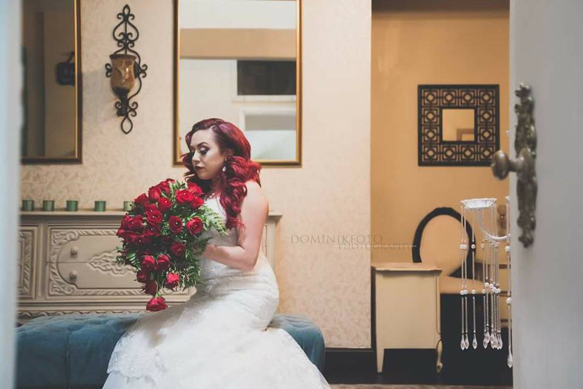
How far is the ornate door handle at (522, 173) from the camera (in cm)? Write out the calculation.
Edge pixels: (522, 83), (525, 248)
Physical size ≈ 25.4 cm
Apparent size = √((525 - 522)² + (248 - 83)²) = 165 px
Focal length ≈ 610 px
Distance = focal length × physical size / apparent size = 610 × 25.4 / 165 = 93.9 cm
